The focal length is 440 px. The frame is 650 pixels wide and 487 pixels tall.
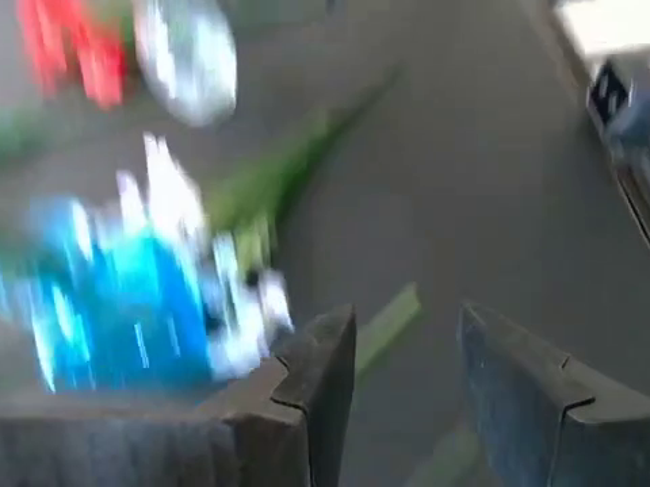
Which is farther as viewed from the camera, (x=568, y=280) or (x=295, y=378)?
(x=568, y=280)

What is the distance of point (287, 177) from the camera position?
363mm

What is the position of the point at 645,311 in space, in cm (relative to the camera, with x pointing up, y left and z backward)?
(-4.6, -21.3, -27.0)

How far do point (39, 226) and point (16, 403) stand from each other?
0.473 feet

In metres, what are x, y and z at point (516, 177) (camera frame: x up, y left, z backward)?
(0.052, -0.151, -0.332)

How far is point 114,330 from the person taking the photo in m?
0.256

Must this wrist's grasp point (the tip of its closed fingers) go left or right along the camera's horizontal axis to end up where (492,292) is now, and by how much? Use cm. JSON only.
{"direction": "right", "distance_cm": 9.4}

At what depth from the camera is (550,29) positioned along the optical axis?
1.324 feet

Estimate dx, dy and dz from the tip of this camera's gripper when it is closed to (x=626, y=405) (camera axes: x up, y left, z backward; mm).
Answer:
(-2, -19, 52)

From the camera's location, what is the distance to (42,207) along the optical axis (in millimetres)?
395

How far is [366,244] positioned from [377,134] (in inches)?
4.18

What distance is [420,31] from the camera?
42.8 cm

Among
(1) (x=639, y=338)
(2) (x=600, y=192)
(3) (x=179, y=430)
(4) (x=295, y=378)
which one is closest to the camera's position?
(3) (x=179, y=430)

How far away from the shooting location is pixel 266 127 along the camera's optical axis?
0.396 meters

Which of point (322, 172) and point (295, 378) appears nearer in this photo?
point (295, 378)

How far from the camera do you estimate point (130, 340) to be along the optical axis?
26.0cm

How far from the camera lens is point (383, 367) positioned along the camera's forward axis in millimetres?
282

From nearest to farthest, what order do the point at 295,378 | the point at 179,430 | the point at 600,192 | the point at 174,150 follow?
the point at 179,430 → the point at 295,378 → the point at 600,192 → the point at 174,150

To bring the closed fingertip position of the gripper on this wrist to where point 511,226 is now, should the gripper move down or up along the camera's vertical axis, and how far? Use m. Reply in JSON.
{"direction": "up", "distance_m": 0.033}

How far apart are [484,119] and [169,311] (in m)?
0.287

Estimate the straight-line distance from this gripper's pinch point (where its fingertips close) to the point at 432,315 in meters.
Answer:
0.194

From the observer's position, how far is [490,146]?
34.9cm

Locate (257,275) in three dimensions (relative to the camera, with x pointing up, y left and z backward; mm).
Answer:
(-23, 47, -324)

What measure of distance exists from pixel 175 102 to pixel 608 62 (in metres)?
0.374

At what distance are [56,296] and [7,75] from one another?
363mm

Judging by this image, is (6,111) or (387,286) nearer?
(387,286)

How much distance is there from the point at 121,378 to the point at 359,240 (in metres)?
0.175
